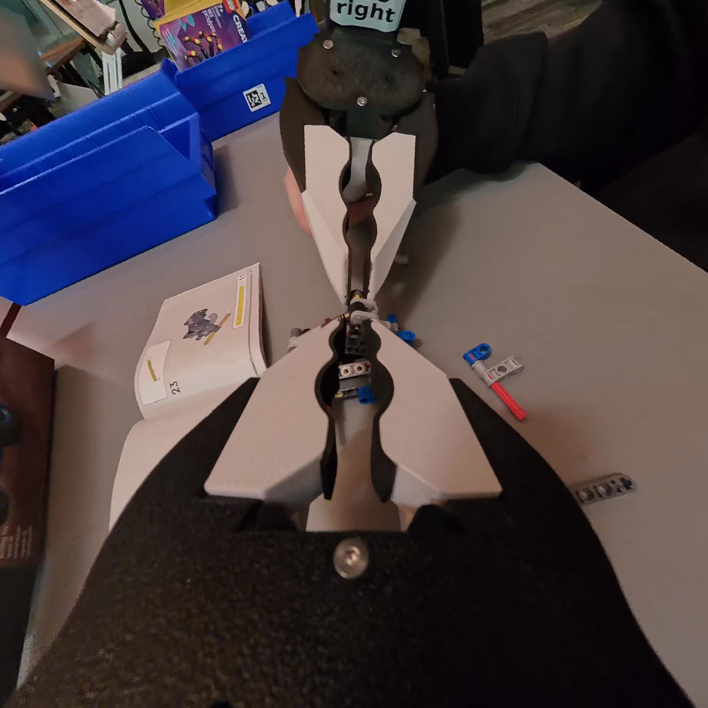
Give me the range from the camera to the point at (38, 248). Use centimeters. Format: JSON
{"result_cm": 31.8}
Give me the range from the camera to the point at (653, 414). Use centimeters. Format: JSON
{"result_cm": 14.7}
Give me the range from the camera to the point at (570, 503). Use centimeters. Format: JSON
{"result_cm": 6.2}
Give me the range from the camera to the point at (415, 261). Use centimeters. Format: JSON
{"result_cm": 23.9}
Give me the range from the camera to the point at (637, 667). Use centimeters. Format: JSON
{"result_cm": 4.2}
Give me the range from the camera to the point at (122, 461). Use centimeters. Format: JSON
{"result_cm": 19.5}
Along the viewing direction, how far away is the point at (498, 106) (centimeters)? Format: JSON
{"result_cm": 23.0}
